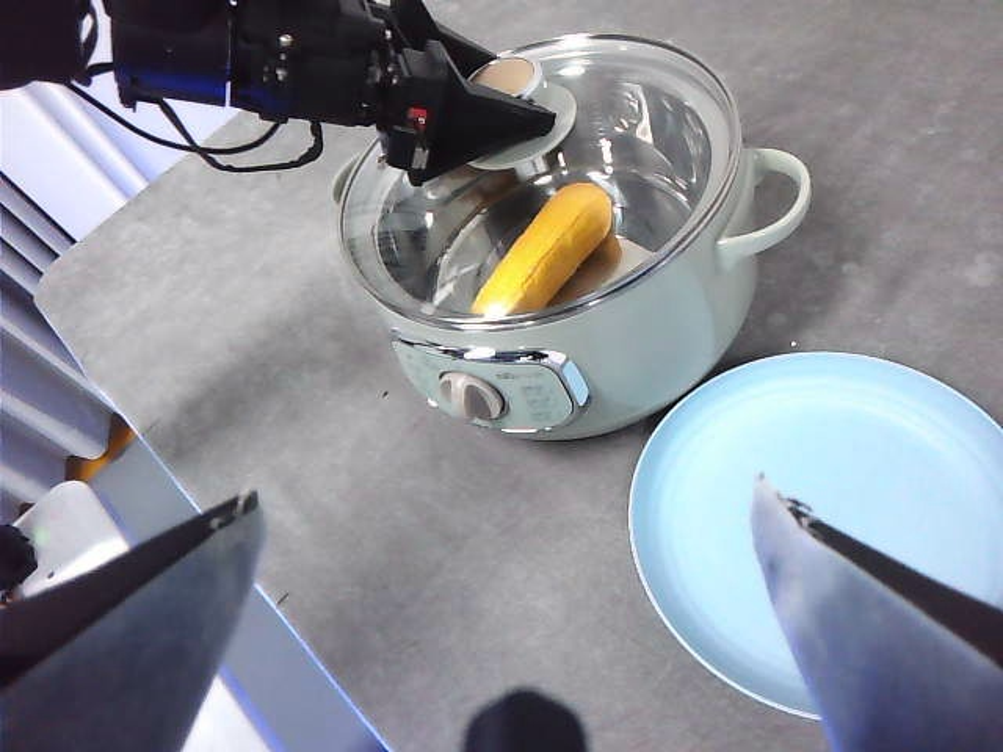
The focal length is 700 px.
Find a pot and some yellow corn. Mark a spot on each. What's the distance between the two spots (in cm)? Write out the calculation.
Pot: at (659, 329), depth: about 38.0 cm
Yellow corn: at (543, 249), depth: about 43.9 cm
Gap across the image: about 8.0 cm
Depth gap = 43.9 - 38.0 = 5.9 cm
Straight-line distance = sqrt(gap across the image^2 + depth gap^2) = sqrt(8.0^2 + 5.9^2) = 9.9 cm
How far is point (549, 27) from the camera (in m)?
0.772
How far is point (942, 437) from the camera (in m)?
0.389
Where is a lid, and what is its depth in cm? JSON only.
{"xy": [644, 141], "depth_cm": 46.8}
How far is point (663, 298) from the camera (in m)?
0.366
